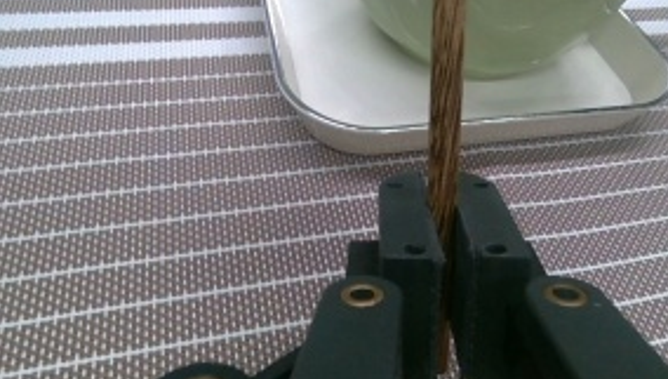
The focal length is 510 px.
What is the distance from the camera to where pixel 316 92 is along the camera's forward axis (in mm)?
187

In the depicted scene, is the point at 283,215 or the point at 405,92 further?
the point at 405,92

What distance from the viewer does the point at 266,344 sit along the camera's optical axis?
130mm

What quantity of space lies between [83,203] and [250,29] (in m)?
0.098

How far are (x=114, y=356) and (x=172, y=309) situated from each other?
1.7 cm

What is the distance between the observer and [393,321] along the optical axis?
0.066 metres

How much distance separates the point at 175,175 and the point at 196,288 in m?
0.041

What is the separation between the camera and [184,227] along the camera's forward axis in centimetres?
15.1

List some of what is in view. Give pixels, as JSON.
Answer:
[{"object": "brown chopstick", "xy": [448, 45]}]

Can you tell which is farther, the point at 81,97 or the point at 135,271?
the point at 81,97

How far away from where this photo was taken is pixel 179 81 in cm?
19.0

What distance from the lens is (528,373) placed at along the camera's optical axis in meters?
0.072

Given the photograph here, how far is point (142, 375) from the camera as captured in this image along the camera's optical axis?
12.5 cm

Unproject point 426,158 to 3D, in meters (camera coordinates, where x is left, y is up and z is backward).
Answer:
(-0.032, 0.010, -0.173)

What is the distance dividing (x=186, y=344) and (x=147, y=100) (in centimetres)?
9.2

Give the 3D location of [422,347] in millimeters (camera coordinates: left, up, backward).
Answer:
(-14, -24, -78)

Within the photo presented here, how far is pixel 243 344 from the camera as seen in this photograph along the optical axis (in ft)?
0.427

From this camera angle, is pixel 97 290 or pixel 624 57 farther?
pixel 624 57
